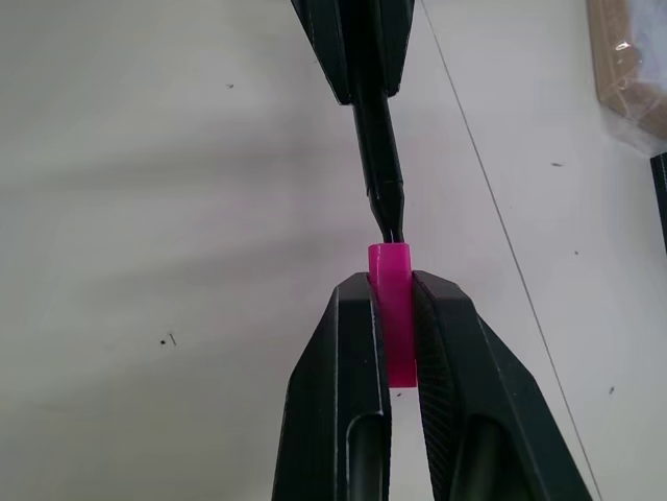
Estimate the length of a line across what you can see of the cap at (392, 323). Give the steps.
Physical size ≈ 3.2 cm
Endpoints: (389, 244), (396, 387)
Size in the image = √((396 − 389)² + (387 − 244)²) = 143 px
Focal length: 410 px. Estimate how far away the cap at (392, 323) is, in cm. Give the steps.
Depth = focal length × physical size / size in the image = 410 × 3.2 / 143 = 9.2 cm
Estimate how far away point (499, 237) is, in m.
0.249
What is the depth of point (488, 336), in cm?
6.9
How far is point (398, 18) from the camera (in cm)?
10.6
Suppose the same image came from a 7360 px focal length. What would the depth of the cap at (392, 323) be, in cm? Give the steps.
Depth = focal length × physical size / size in the image = 7360 × 3.2 / 143 = 164.7 cm
